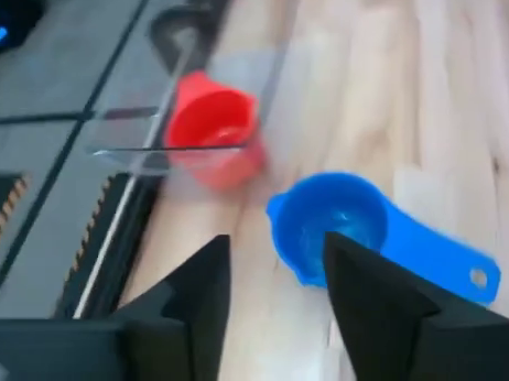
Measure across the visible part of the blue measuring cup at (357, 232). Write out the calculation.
Real size: about 12.2 cm
Opposite edges: (270, 222), (465, 245)
Apparent size = sqrt((465 - 270)^2 + (245 - 222)^2) = 196 px
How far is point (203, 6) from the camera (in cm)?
48.2
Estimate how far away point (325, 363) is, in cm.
24.3
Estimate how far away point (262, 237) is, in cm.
30.7
